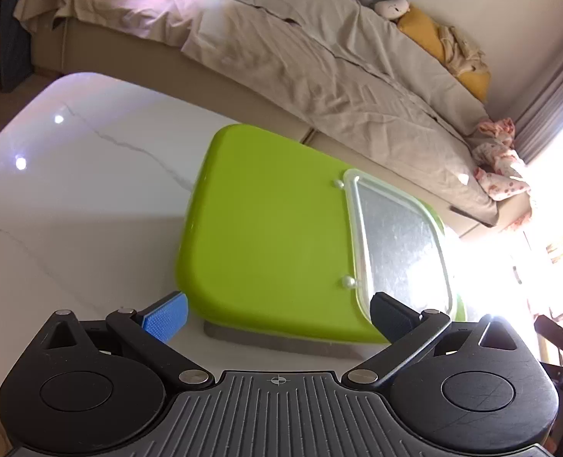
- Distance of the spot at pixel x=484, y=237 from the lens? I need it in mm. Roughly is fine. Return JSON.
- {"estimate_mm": 1349}
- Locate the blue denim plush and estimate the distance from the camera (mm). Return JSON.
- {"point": null, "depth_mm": null}
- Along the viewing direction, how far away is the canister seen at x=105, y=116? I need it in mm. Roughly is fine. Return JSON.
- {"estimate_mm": null}
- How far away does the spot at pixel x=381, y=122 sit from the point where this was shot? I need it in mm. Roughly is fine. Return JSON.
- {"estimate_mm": 936}
